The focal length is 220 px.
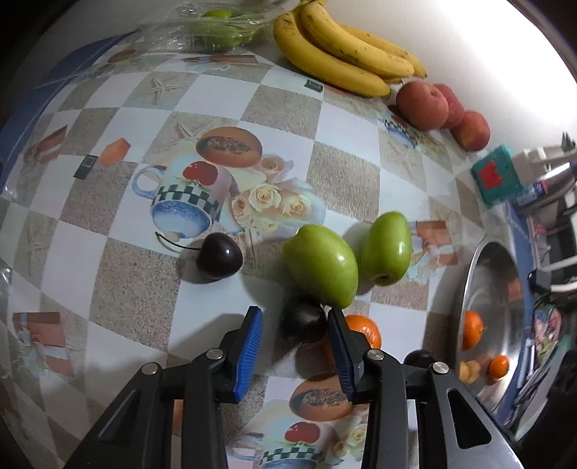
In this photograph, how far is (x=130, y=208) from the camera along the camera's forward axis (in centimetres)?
12.4

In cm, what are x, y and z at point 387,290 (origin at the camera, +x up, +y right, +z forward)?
(-2.9, 7.5, 16.2)

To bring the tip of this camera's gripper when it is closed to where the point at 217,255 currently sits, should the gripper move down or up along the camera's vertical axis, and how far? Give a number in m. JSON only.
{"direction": "up", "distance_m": 0.034}

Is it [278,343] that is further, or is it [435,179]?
[435,179]

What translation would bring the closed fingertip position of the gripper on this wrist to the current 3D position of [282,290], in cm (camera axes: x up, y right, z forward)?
(1.1, -0.6, 1.0)

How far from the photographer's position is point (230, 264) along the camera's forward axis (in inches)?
4.77

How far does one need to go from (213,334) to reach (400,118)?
0.312m

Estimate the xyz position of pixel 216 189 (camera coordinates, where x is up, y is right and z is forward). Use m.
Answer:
(0.045, -0.053, 0.143)

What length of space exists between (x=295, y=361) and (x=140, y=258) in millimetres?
122

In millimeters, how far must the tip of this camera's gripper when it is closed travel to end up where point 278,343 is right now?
24

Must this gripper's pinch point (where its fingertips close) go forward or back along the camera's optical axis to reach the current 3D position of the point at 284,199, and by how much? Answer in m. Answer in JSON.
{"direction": "forward", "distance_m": 0.024}

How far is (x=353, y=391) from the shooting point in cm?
6.4

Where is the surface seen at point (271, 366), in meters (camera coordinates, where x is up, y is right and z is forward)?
(-0.071, -0.013, 0.128)

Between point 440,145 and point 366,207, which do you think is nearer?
point 366,207

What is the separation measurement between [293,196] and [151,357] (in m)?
0.148

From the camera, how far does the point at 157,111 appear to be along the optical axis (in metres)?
0.141

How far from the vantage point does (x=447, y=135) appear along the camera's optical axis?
263 millimetres

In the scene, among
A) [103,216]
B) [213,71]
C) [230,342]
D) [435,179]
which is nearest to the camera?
[230,342]

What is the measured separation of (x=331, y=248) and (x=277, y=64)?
0.242m

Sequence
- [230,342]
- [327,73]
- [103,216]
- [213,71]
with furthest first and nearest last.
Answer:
[327,73] → [213,71] → [103,216] → [230,342]

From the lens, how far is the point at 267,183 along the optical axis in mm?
154

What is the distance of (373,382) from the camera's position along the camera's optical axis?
0.066 metres

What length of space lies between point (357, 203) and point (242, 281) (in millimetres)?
108

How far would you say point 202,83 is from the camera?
158 millimetres

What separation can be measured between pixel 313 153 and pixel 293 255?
0.318 feet

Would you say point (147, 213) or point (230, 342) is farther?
point (147, 213)

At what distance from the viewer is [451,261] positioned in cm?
19.0
